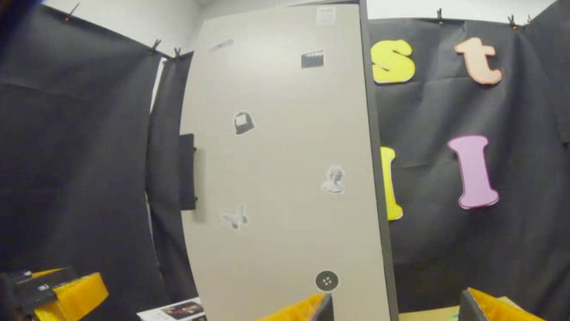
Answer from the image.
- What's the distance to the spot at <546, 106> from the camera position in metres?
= 0.677
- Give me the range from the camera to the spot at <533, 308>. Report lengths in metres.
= 0.598
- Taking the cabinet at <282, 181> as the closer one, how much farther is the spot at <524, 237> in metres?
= 0.213
